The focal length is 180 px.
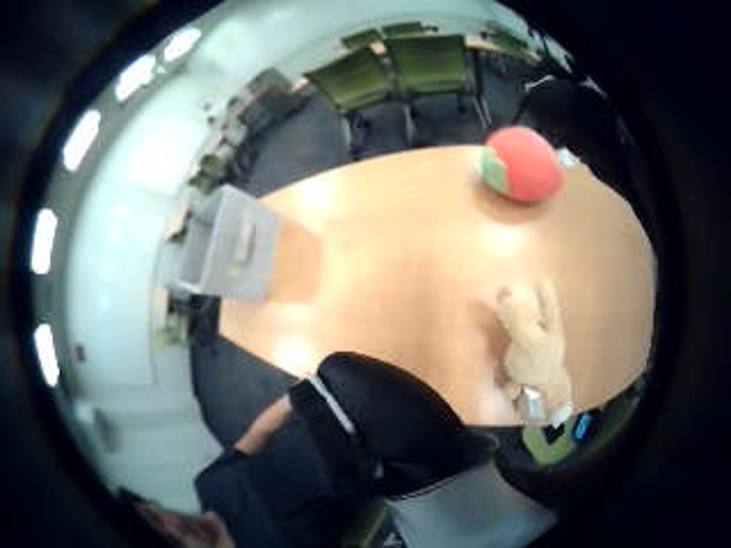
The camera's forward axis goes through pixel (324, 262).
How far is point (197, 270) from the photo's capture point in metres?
0.520

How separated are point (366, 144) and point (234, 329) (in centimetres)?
160.0

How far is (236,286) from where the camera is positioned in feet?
1.100

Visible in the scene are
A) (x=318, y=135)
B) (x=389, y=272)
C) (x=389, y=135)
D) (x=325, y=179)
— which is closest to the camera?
(x=389, y=272)

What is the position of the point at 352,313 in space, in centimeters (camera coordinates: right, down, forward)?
(4.6, 8.5, 28.3)

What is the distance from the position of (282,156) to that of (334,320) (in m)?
2.291

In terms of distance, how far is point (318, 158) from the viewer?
160.1cm

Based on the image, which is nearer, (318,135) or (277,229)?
(277,229)

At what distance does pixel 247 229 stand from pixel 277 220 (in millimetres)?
93

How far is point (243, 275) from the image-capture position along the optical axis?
349mm

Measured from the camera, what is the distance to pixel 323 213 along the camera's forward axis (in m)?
0.367

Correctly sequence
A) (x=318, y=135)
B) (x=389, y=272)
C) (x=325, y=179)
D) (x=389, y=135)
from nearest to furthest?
(x=389, y=272)
(x=325, y=179)
(x=389, y=135)
(x=318, y=135)

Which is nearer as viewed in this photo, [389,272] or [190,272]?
[389,272]

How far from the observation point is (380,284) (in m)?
0.271

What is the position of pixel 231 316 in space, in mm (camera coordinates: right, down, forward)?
(-281, 164, 484)

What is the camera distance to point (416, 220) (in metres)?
0.261

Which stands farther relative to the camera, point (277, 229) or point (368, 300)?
point (277, 229)

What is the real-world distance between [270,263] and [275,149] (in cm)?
242.1

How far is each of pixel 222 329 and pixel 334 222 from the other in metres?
0.498

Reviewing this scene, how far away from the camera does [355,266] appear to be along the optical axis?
0.302 m

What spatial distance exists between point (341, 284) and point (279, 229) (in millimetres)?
223

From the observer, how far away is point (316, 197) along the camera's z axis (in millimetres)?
388

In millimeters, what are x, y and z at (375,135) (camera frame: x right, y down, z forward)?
(437, -1096, 1287)
